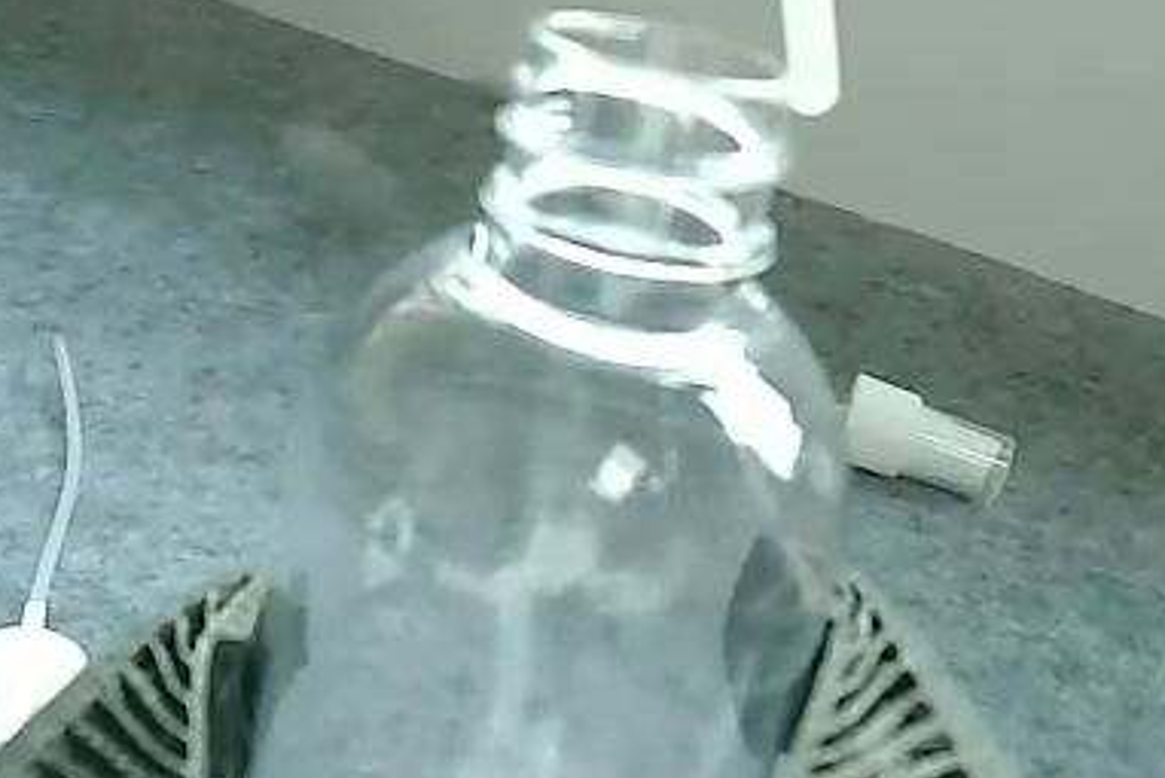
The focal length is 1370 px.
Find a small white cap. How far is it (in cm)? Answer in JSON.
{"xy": [901, 437], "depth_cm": 34.0}
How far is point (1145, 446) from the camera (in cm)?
37.7
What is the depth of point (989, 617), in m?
0.311
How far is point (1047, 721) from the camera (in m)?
0.287
